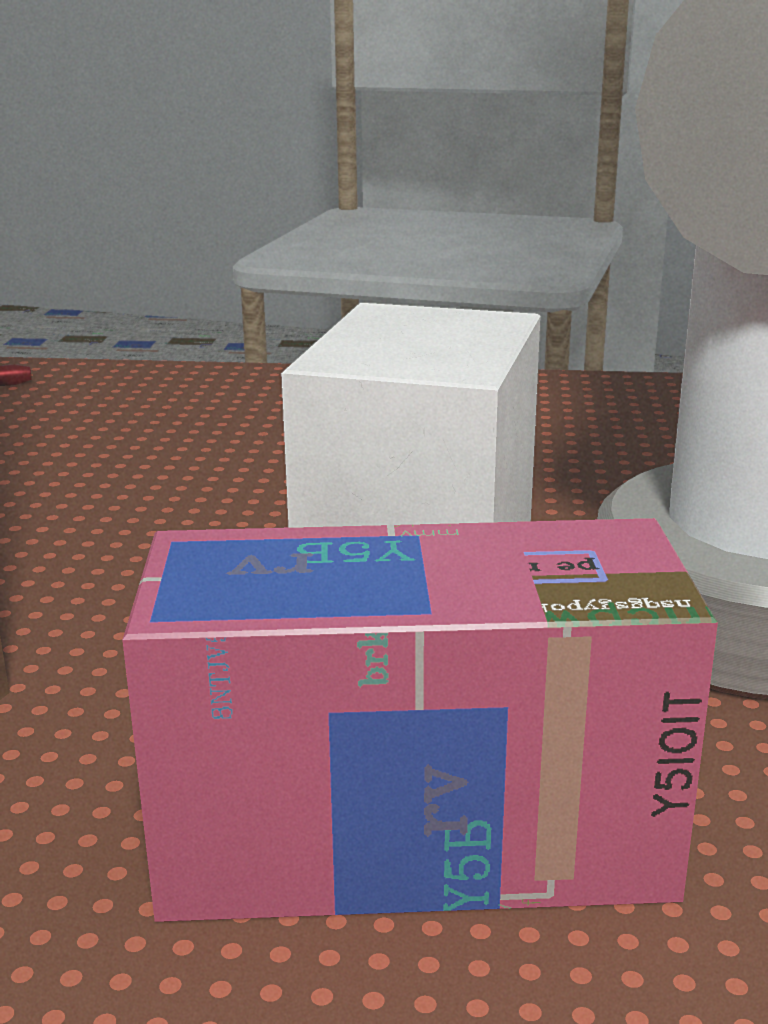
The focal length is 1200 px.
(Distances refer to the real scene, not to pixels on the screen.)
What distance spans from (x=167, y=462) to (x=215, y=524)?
67 millimetres

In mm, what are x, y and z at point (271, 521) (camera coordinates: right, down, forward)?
(-42, 4, 443)

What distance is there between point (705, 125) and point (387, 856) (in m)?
0.185

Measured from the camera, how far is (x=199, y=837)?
24.8 cm

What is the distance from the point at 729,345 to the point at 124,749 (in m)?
0.193

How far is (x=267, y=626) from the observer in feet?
0.755

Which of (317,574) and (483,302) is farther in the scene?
(483,302)

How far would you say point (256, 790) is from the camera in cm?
24.3

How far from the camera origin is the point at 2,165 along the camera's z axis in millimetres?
2933

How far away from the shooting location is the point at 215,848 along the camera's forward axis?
24.9cm

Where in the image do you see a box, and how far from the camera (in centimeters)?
[417, 717], 23.8 centimeters

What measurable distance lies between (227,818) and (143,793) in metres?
0.018

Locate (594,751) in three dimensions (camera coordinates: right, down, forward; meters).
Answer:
(0.043, 0.049, 0.243)

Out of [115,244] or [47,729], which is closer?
[47,729]

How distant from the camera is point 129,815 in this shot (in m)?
0.290

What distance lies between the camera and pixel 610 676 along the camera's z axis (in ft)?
0.773

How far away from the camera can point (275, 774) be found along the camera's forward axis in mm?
242

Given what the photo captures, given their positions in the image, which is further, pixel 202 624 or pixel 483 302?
pixel 483 302
